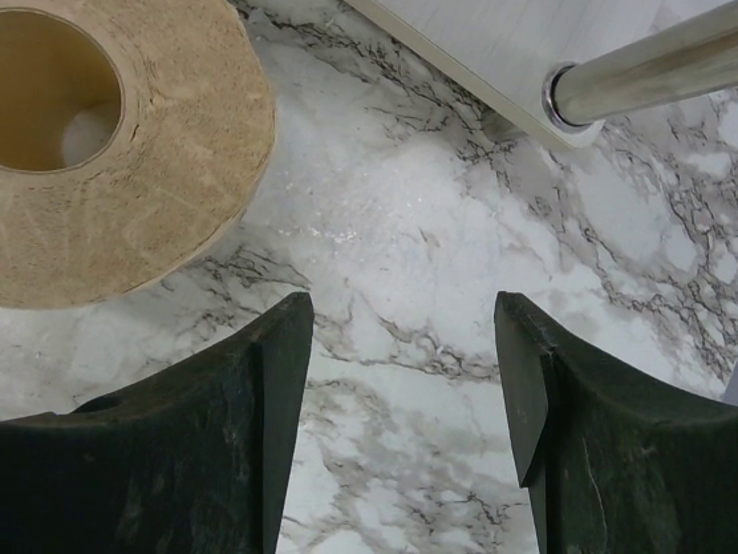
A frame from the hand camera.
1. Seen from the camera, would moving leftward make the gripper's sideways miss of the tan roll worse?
no
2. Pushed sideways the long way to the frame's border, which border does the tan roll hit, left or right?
right
